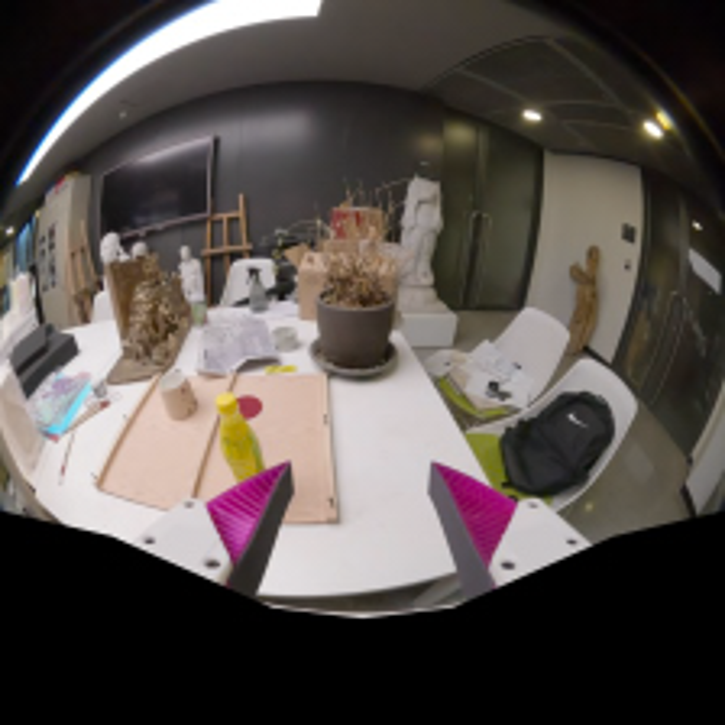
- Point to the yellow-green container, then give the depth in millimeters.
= column 237, row 438, 365 mm
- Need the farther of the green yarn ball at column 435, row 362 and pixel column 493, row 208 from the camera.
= can't see any green yarn ball
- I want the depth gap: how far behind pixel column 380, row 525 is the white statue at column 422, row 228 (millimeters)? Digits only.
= 1821
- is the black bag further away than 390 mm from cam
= yes
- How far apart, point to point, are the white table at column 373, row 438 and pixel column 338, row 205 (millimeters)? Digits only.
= 2519
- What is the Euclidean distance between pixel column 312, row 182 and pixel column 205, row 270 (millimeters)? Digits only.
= 1363
